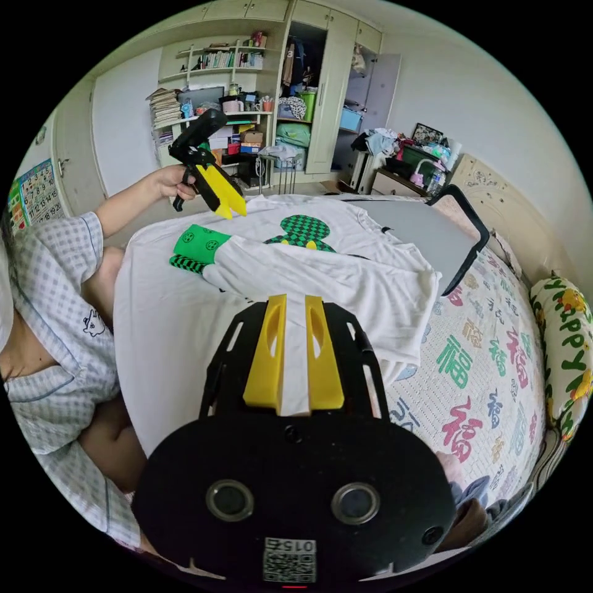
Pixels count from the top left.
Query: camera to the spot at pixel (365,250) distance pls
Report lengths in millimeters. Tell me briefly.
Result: Roughly 418 millimeters from the viewpoint.
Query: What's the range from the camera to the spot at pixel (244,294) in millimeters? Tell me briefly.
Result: Depth: 292 millimeters.
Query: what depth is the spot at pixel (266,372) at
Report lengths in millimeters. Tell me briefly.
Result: Somewhere near 68 millimeters.
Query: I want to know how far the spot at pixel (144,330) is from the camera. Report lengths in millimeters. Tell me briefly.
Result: About 224 millimeters.
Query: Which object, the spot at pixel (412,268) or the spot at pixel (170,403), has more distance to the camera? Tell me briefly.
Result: My answer is the spot at pixel (412,268).
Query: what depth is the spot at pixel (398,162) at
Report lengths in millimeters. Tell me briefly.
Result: That's 1280 millimeters.
